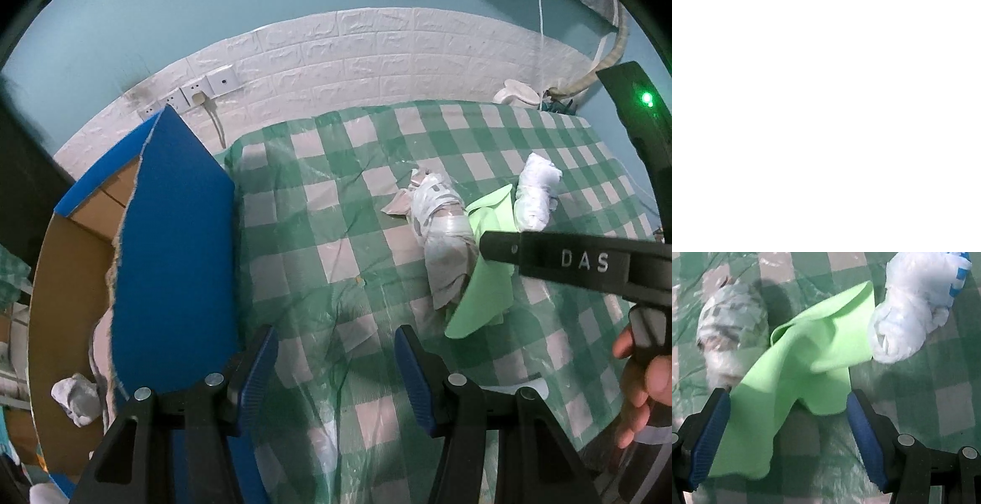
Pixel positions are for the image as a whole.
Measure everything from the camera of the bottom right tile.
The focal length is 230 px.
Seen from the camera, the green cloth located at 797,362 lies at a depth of 14.5 centimeters.
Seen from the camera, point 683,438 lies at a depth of 7.3 centimeters.
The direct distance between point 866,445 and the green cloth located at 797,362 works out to 7.3 centimeters.
